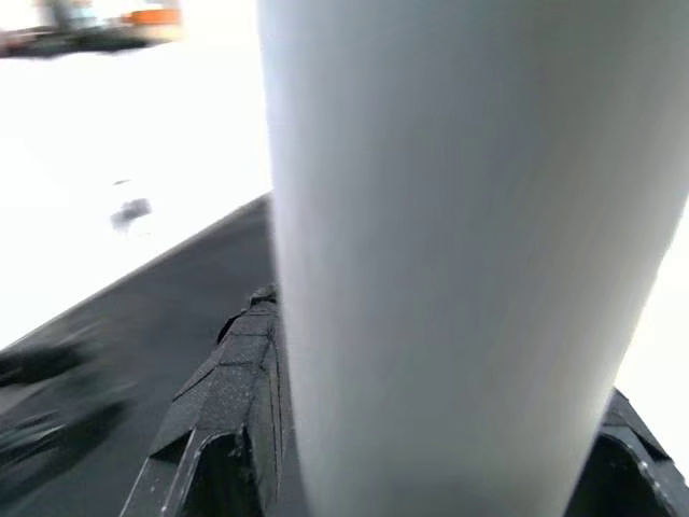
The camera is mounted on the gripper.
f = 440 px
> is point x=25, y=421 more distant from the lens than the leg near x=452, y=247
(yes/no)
yes
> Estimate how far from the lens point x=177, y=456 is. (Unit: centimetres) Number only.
5.9
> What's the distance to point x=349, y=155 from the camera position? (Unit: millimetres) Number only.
51
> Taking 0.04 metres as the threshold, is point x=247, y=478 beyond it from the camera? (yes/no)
yes
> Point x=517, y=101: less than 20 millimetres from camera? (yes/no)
no
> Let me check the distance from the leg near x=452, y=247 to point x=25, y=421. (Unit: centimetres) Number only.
36.1
